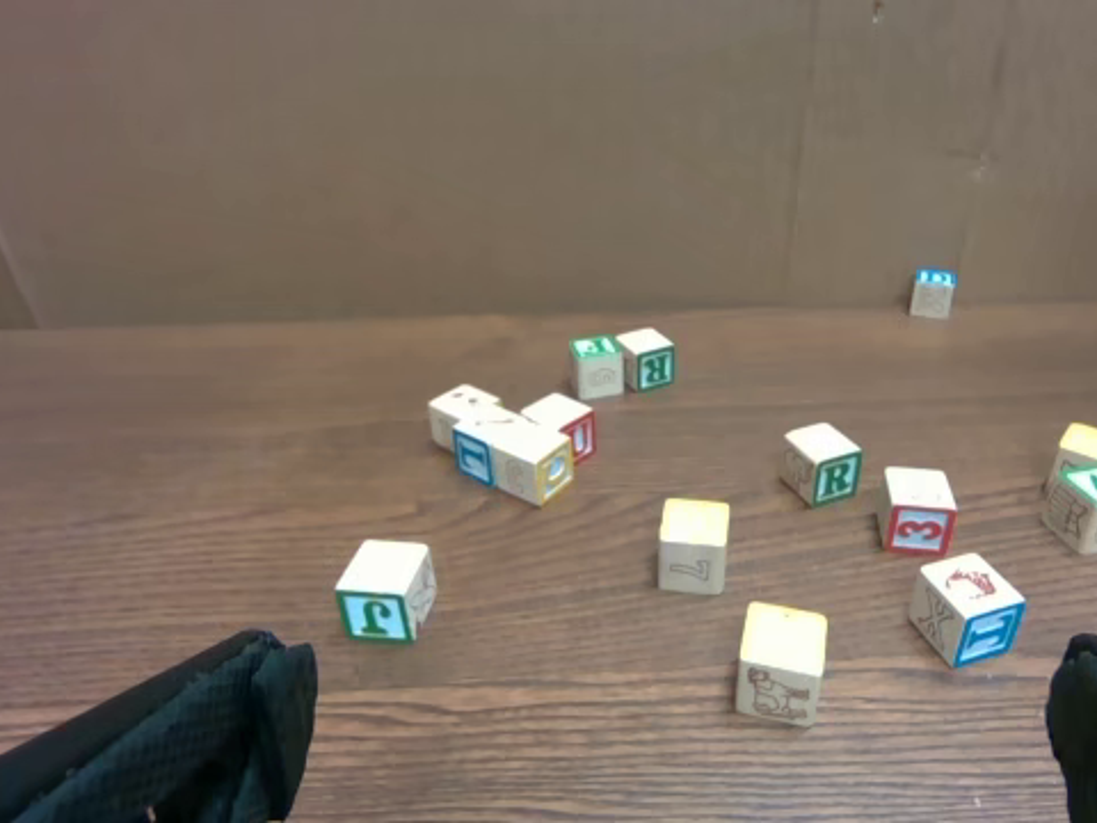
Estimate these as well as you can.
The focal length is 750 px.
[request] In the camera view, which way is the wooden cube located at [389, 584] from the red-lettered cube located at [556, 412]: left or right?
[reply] left
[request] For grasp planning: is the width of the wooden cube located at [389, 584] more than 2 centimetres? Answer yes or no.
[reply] yes
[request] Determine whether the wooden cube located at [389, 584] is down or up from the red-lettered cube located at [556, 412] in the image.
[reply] down
